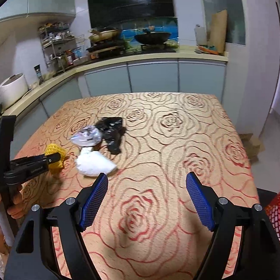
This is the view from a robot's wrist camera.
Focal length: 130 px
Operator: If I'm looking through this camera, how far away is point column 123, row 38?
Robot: 110.6 centimeters.
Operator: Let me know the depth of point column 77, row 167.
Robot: 20.8 centimeters.
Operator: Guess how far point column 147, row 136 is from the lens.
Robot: 28.1 centimeters.
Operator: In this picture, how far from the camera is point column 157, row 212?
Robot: 16.2 centimeters.
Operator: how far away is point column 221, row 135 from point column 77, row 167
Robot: 29.7 centimeters.
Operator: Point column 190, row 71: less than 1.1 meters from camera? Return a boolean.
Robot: True
